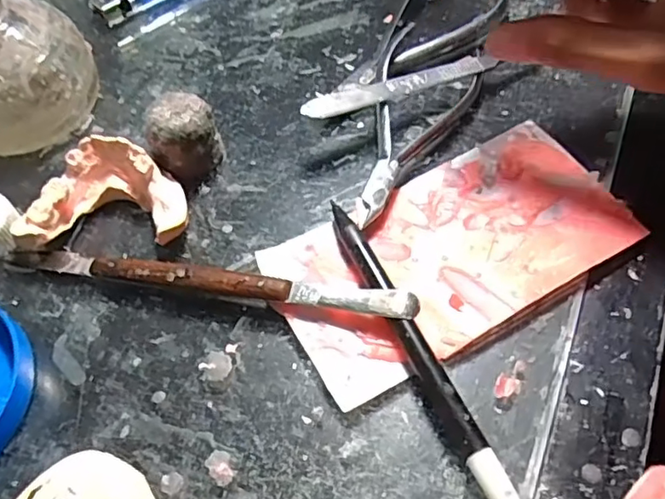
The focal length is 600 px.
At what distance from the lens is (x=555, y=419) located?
0.683 feet

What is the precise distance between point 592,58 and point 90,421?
222 millimetres

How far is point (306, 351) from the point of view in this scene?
22.2cm

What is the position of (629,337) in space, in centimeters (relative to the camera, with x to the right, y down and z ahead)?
(11.1, 3.3, 22.3)

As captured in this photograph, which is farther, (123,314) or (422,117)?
(422,117)

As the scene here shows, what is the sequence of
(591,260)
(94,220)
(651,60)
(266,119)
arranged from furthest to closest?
(266,119) > (94,220) > (591,260) > (651,60)

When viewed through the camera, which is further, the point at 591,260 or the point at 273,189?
the point at 273,189

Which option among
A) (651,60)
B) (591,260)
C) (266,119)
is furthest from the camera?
(266,119)

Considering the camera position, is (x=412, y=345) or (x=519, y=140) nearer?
(x=412, y=345)

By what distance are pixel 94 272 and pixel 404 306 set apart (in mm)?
127

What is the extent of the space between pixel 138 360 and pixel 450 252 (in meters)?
0.13

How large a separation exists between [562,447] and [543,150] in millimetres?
130

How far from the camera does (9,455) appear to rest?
0.21m

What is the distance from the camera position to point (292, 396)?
0.714 ft

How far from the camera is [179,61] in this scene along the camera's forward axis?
325 mm

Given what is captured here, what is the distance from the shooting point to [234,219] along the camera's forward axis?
26.3cm

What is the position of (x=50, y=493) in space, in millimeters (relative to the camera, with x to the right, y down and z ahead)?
(-84, 73, 177)

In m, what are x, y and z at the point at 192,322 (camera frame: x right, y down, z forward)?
(-0.055, 0.029, 0.236)

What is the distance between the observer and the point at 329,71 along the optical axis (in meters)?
0.31

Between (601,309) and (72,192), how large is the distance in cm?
22.5

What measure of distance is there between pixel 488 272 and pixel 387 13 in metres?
0.17

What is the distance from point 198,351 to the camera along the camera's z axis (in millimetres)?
228

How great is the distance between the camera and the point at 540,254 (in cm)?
23.6
